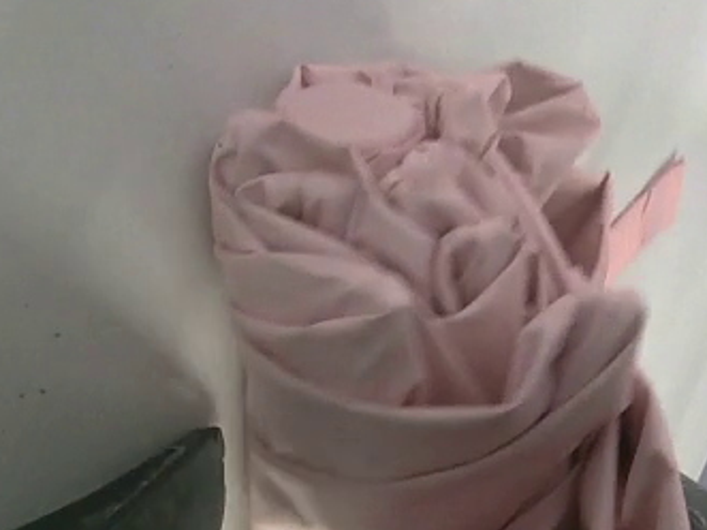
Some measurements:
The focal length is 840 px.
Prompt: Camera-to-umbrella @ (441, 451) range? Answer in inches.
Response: 4.1

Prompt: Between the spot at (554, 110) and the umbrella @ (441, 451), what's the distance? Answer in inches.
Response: 2.8

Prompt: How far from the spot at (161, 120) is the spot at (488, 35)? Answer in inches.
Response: 3.6

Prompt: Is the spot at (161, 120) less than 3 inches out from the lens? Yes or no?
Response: no

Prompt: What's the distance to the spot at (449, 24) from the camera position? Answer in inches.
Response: 6.9

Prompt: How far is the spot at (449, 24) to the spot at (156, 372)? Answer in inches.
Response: 3.6

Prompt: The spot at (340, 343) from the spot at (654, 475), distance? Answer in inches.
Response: 1.7

